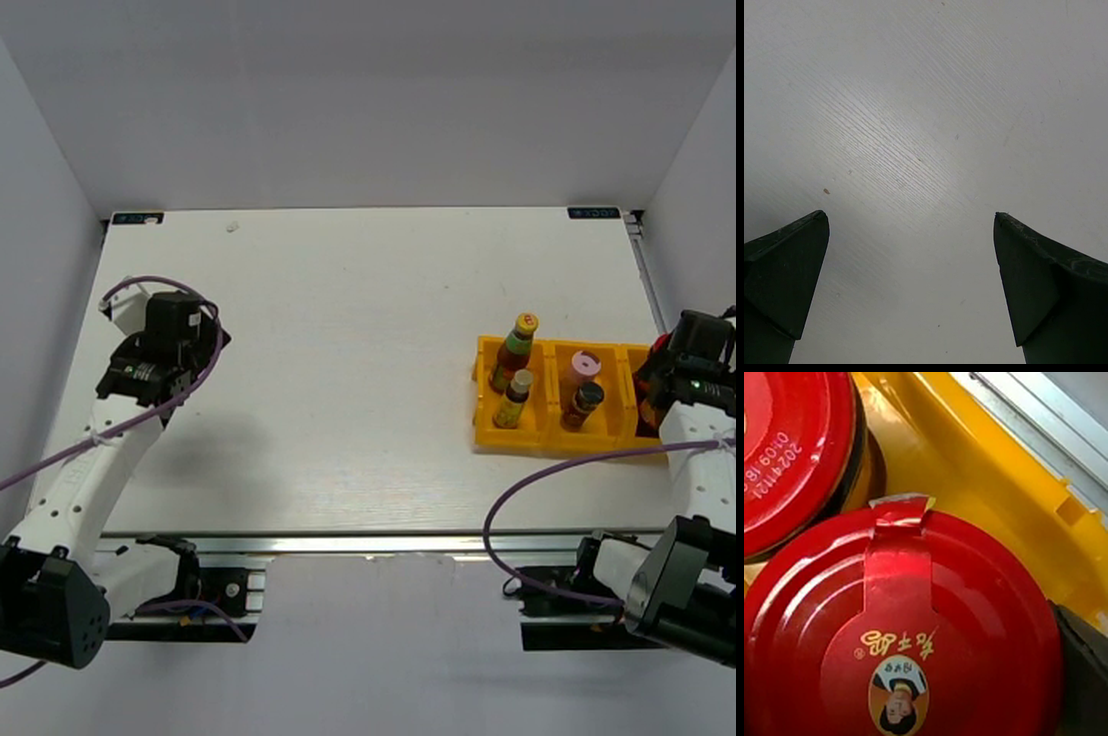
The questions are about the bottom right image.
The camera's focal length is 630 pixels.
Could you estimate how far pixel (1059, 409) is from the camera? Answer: The estimated depth of pixel (1059, 409) from the camera is 29.7cm.
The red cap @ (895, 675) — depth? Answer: From the lens, the red cap @ (895, 675) is about 11.2cm away.
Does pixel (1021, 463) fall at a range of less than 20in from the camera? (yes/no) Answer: Yes
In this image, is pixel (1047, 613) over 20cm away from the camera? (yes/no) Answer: No
